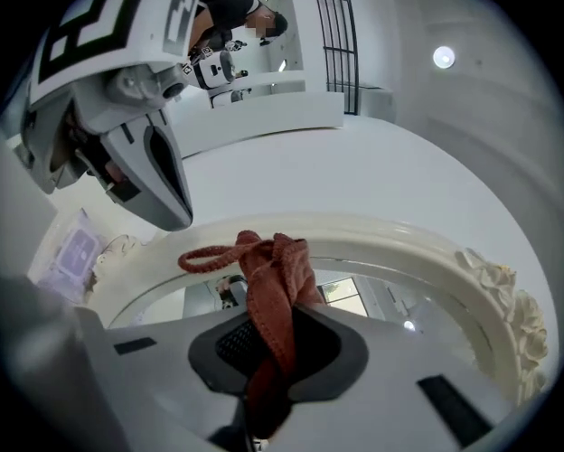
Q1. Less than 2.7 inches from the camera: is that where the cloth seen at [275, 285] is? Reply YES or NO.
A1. NO

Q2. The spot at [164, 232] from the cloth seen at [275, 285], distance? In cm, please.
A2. 18.9 centimeters

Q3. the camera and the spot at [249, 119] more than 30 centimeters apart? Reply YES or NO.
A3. YES

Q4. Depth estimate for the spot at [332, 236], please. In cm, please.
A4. 12.6 centimeters

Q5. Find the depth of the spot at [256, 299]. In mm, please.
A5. 78 millimeters

